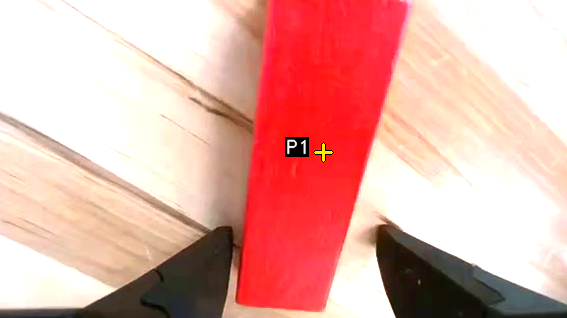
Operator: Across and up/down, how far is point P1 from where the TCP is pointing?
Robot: 0.0 inches right / 1.4 inches up
